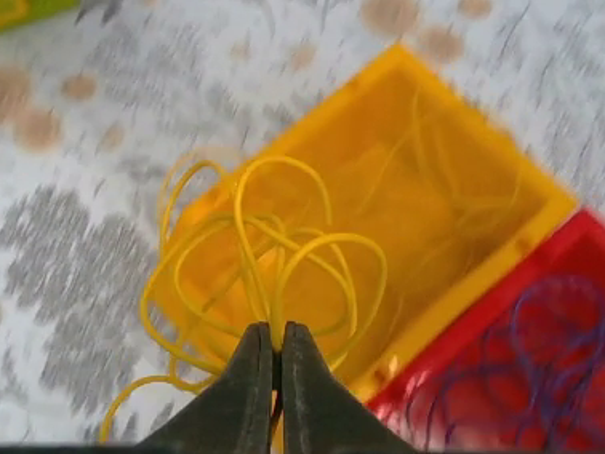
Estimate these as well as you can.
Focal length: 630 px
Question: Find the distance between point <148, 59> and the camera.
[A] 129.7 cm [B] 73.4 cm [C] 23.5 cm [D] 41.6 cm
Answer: [D]

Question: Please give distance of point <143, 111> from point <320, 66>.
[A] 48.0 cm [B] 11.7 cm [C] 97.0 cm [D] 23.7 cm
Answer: [B]

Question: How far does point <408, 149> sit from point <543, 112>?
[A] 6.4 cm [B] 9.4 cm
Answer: [B]

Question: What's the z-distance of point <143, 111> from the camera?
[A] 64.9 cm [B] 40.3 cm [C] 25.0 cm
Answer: [B]

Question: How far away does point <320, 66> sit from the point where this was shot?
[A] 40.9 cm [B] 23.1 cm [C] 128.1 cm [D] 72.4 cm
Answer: [A]

